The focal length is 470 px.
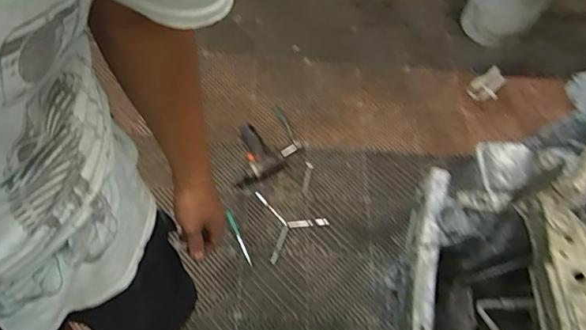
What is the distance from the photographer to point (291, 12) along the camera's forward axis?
1.982 meters

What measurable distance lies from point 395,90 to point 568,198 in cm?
102.5

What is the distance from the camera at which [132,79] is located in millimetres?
482

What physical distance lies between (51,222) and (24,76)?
16.9 cm

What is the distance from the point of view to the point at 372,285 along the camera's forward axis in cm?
137.2

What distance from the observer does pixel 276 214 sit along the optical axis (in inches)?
57.56

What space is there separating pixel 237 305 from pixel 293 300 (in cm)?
16.3

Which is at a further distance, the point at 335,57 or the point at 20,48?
the point at 335,57

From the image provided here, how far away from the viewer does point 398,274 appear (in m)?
1.005

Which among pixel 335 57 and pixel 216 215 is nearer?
pixel 216 215

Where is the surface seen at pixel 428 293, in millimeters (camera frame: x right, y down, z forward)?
(258, 244, 884)

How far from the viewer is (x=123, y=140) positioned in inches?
21.17

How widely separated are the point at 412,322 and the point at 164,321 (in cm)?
45.3

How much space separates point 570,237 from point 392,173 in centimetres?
81.8

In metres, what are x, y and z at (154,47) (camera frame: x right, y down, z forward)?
(-0.131, -0.110, 0.444)

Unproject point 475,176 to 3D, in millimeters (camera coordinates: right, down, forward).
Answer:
(595, 38, 1542)

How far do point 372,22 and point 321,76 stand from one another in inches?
13.93

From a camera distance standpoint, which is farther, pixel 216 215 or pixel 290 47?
pixel 290 47

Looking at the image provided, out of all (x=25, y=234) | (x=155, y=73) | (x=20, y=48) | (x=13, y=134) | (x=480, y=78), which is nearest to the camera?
(x=20, y=48)

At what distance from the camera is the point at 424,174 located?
5.171ft

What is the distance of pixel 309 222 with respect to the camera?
1459mm

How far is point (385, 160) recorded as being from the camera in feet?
5.267

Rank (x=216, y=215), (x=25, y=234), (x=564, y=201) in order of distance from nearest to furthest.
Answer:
(x=25, y=234)
(x=216, y=215)
(x=564, y=201)
